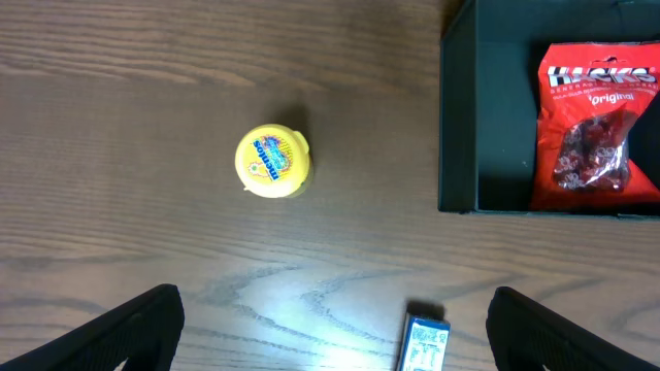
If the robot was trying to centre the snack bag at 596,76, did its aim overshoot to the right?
no
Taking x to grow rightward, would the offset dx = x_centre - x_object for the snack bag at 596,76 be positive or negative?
negative
